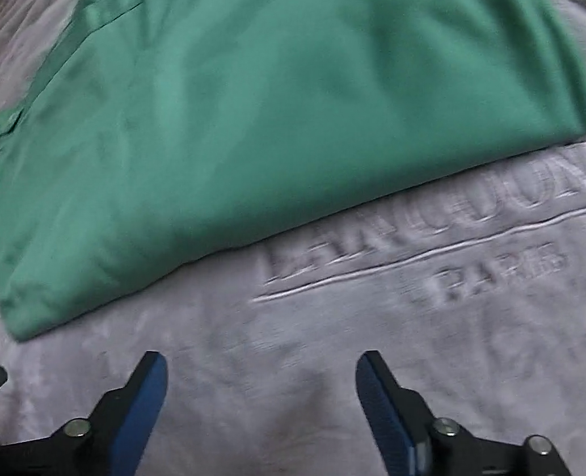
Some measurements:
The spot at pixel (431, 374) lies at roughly 145 millimeters from the camera.
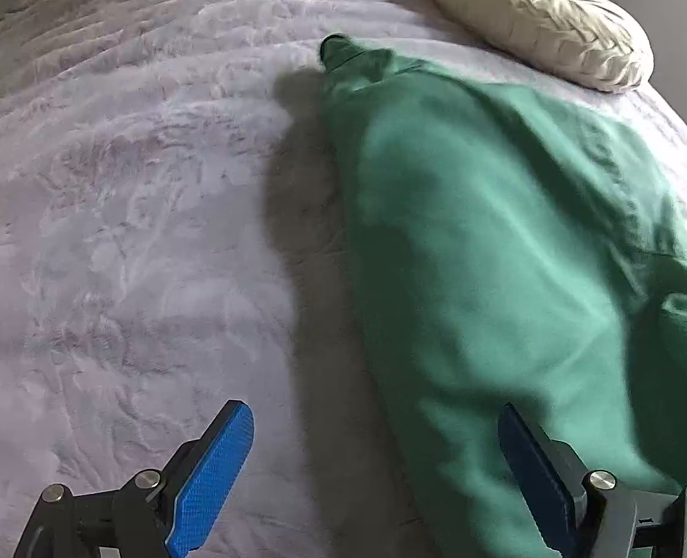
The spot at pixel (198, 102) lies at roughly 261 millimeters from the camera.
